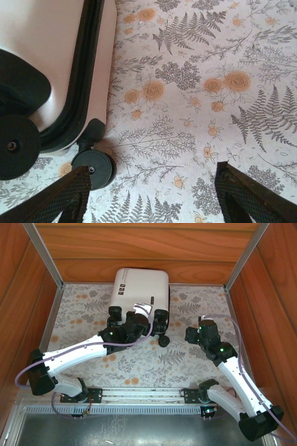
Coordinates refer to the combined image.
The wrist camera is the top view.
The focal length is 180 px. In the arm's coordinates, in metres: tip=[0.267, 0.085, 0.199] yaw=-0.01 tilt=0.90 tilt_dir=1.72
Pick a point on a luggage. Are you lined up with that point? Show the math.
Luggage: at (42, 46)
Going straight down, the gripper lands at: (178, 185)
Gap right in the picture ≈ -0.119 m
Gap up in the picture ≈ 0.132 m
Picture right, in the arm's axes = (cos(yaw), sin(yaw)) = (cos(-0.01), sin(-0.01)) = (1.000, -0.010)
Picture up, in the arm's axes = (-sin(yaw), cos(yaw)) = (0.010, 1.000)
Move = gap right · picture right + gap up · picture up = -0.119 · (1.000, -0.010) + 0.132 · (0.010, 1.000) = (-0.118, 0.133) m
Goal = tip + move = (0.267, 0.085) + (-0.118, 0.133) = (0.149, 0.218) m
Length of the move = √((-0.118)² + 0.133²) = 0.178 m
Lined up (within 0.02 m)? 0.178 ≥ 0.02, so no
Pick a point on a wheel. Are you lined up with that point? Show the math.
Wheel: at (95, 167)
Going straight down, the gripper lands at: (178, 185)
Gap right in the picture ≈ -0.113 m
Gap up in the picture ≈ 0.025 m
Picture right, in the arm's axes = (cos(yaw), sin(yaw)) = (cos(-0.01), sin(-0.01)) = (1.000, -0.010)
Picture up, in the arm's axes = (-sin(yaw), cos(yaw)) = (0.010, 1.000)
Move = gap right · picture right + gap up · picture up = -0.113 · (1.000, -0.010) + 0.025 · (0.010, 1.000) = (-0.113, 0.026) m
Goal = tip + move = (0.267, 0.085) + (-0.113, 0.026) = (0.154, 0.111) m
Length of the move = √((-0.113)² + 0.026²) = 0.116 m
Lined up (within 0.02 m)? 0.116 ≥ 0.02, so no
